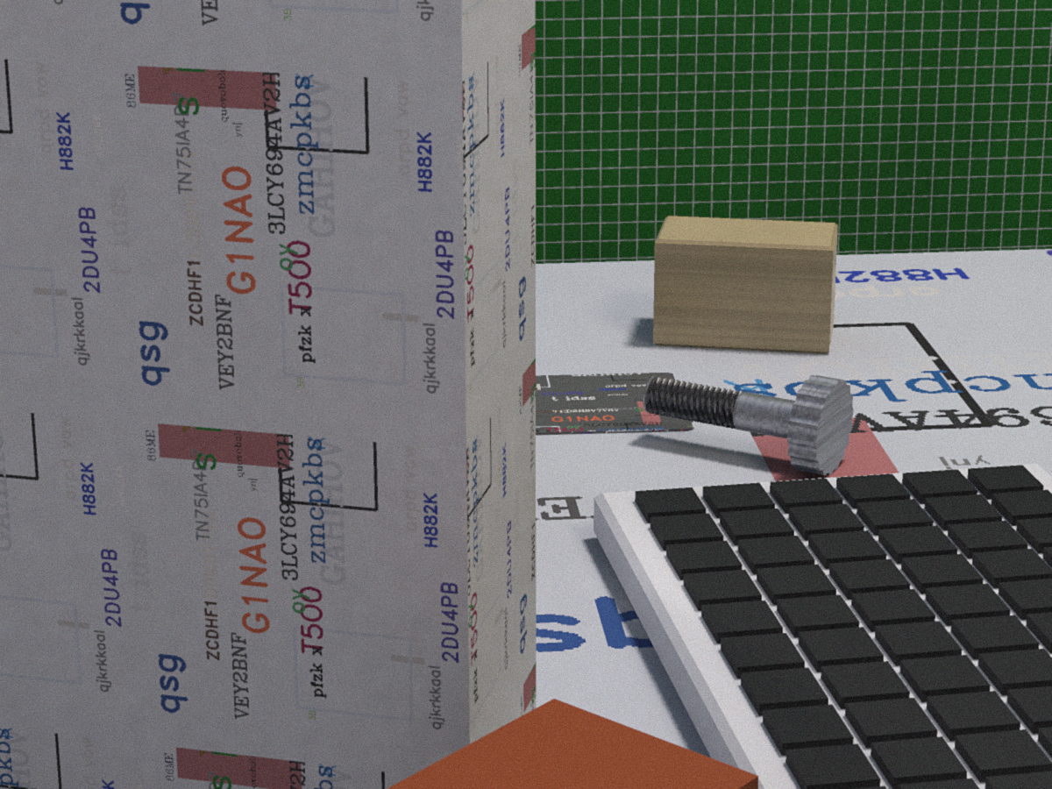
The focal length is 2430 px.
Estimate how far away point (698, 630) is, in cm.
58.7
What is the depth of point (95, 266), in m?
0.478
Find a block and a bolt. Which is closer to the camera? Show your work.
Block: pixel (745, 284), depth ≈ 82.2 cm
Bolt: pixel (798, 421), depth ≈ 70.8 cm
Comparison: 70.8 < 82.2
Closer: bolt
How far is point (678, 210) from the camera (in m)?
1.194
